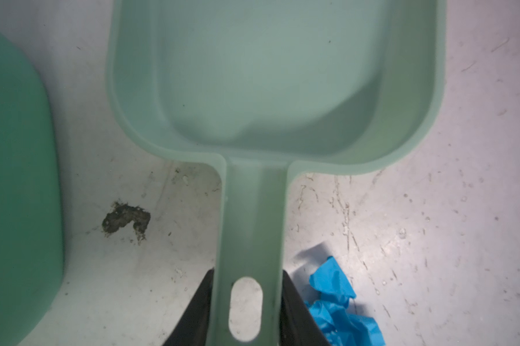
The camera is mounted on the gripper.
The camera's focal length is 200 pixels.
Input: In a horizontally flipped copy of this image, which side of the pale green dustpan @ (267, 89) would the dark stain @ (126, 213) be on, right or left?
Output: right
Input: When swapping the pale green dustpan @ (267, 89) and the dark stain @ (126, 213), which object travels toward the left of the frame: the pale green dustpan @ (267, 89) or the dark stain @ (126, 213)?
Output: the pale green dustpan
